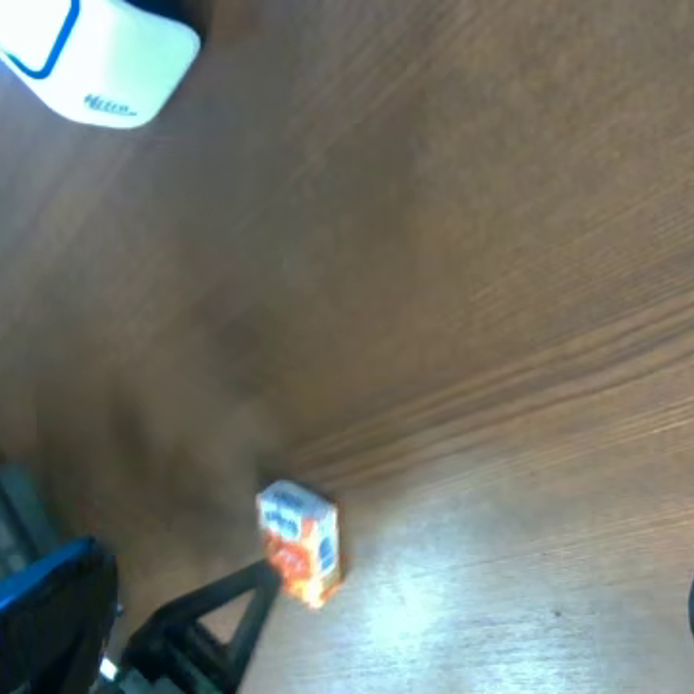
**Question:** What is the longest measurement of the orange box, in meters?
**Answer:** 0.081 m

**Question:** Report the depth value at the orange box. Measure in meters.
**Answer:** 0.411 m

